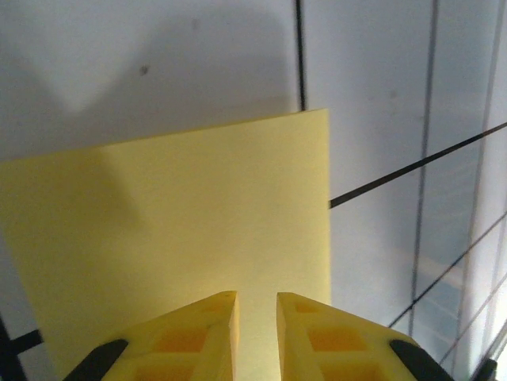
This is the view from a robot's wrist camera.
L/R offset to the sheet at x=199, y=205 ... 0.017 m left
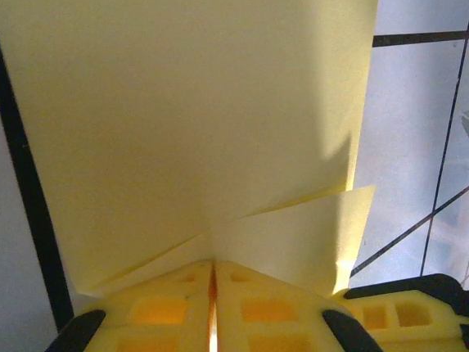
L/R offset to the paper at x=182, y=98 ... 0.007 m left
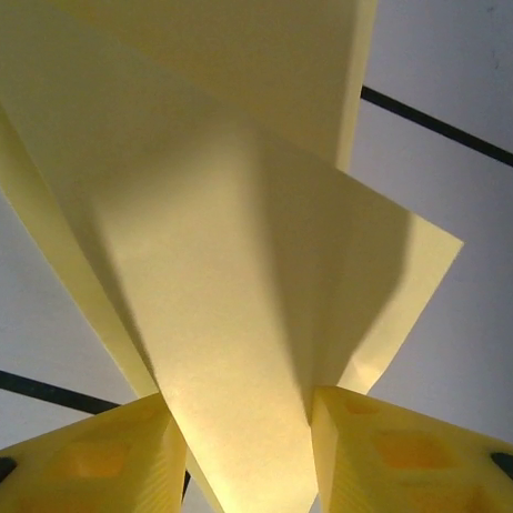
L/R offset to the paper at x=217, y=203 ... 0.006 m left
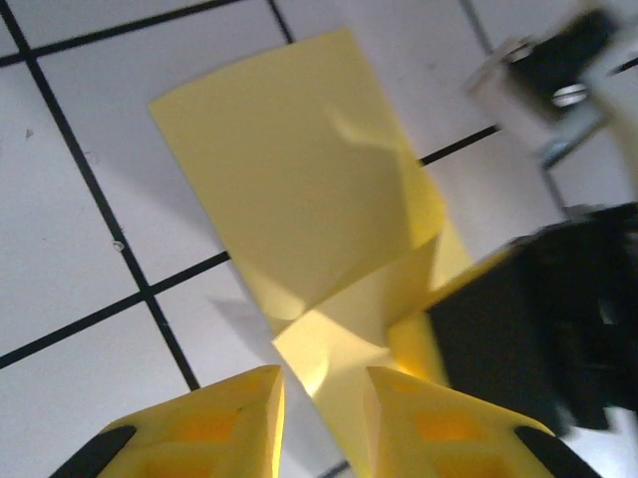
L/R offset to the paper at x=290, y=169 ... 0.013 m left
